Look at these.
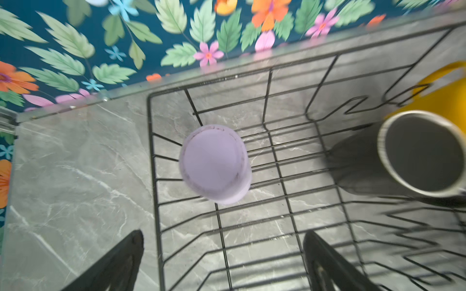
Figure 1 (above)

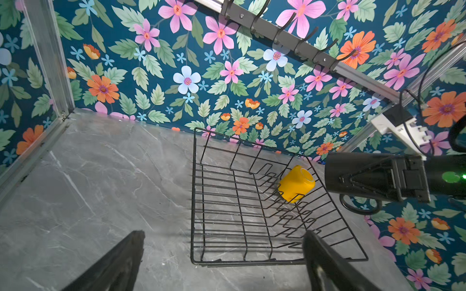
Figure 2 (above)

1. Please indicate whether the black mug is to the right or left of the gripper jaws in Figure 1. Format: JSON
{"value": "right"}
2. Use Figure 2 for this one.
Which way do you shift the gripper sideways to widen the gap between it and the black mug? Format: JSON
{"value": "left"}
